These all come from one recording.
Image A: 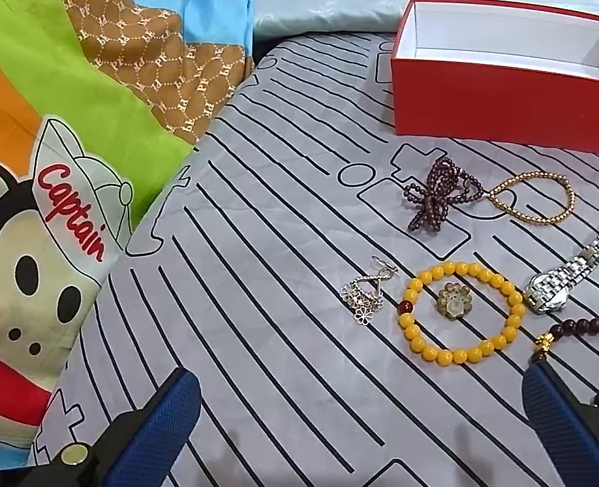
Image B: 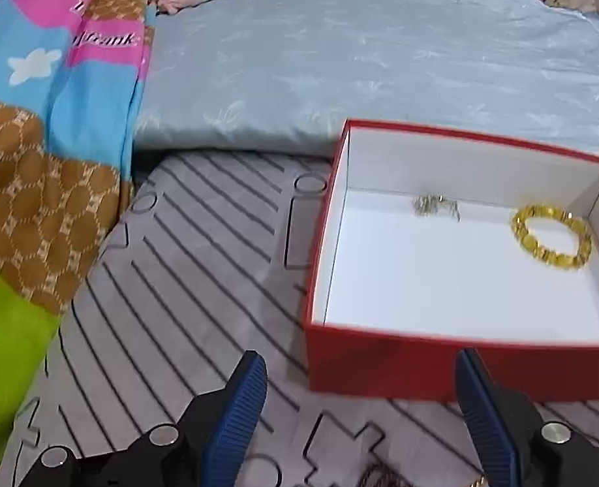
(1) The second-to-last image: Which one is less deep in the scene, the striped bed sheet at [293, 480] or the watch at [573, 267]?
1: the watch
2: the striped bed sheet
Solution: 2
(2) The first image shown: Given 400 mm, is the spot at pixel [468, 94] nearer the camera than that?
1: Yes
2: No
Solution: 1
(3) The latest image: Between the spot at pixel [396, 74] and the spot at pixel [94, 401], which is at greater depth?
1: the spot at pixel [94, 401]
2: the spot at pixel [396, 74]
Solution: 2
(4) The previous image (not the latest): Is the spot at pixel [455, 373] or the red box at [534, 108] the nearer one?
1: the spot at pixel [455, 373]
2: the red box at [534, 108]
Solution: 1
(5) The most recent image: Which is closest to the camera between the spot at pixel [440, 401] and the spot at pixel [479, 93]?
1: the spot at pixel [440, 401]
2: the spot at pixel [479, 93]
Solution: 1
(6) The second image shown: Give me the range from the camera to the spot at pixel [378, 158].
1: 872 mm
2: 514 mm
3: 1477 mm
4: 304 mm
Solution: 4
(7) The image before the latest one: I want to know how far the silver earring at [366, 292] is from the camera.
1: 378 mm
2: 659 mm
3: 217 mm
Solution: 3
